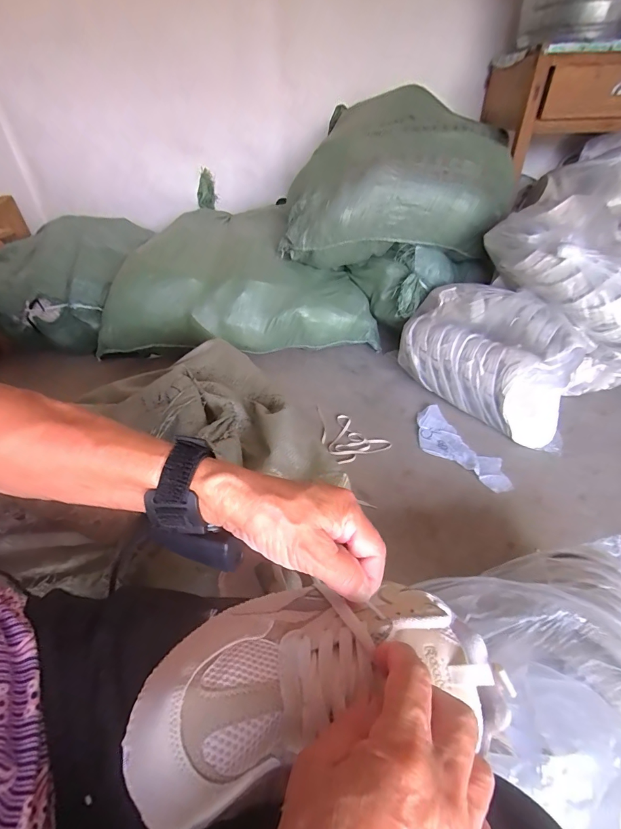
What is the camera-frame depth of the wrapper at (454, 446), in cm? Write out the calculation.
Edge pixels: (418, 413), (510, 490)
True size across the line of sight ~ 29.8 cm
Size in the image = sqrt((510 - 418)**2 + (490 - 413)**2) = 120 px
Focal length ~ 370 px
Depth = focal length * true size / size in the image = 370 * 29.8 / 120 = 91.9 cm
